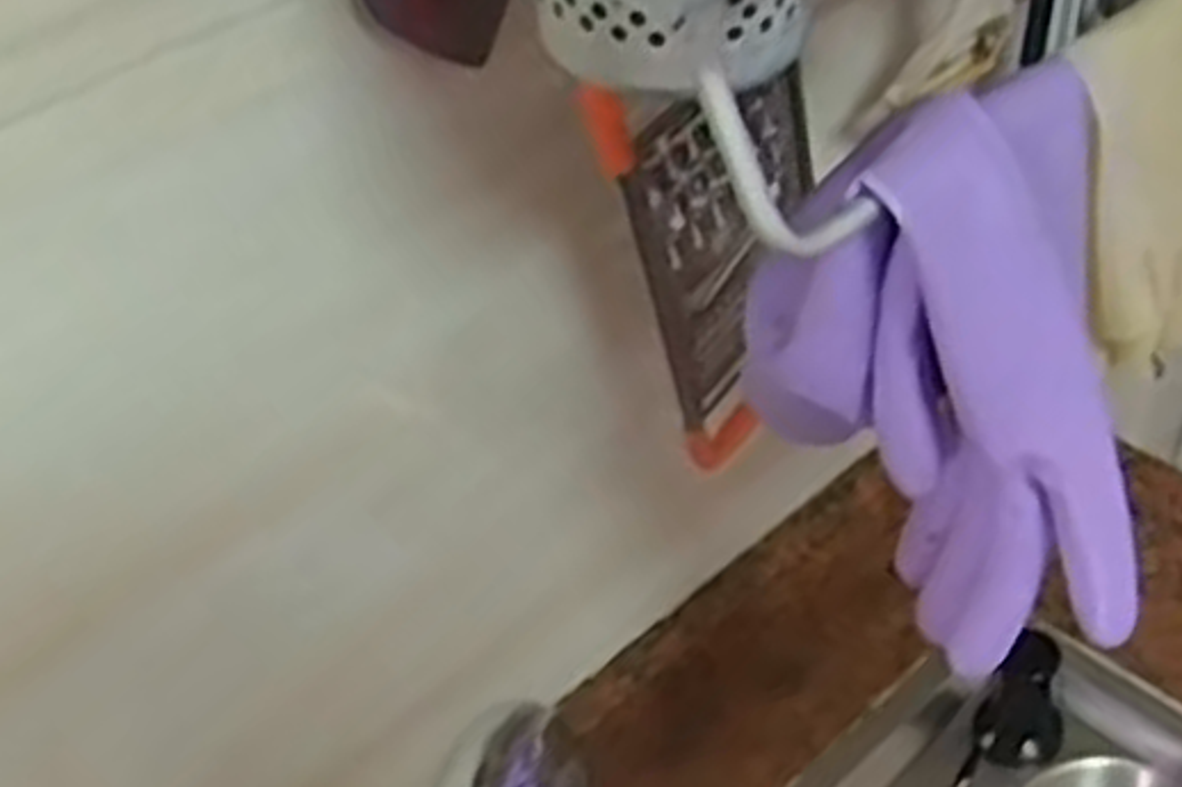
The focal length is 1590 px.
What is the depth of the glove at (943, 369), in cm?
45.1
